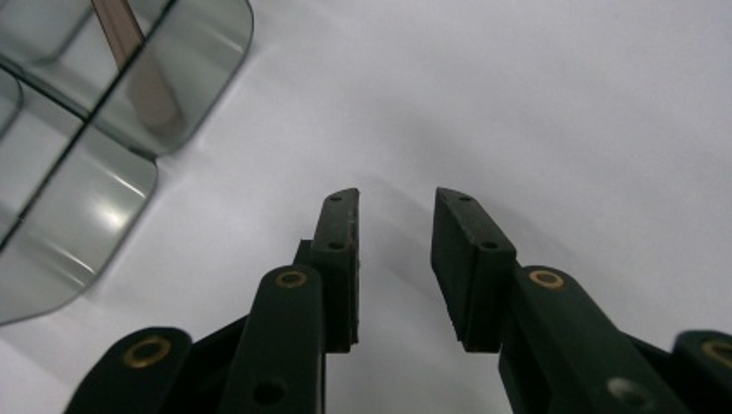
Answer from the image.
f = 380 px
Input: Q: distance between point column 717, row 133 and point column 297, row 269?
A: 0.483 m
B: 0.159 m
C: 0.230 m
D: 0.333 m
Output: B
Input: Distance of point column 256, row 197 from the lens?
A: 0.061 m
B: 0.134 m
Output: B
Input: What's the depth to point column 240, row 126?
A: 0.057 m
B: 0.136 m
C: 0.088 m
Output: B
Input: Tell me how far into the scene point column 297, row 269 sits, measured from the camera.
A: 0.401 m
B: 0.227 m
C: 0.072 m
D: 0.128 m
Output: C
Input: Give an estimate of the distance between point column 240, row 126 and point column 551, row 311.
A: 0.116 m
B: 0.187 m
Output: A
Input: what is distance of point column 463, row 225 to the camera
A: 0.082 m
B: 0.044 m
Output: A
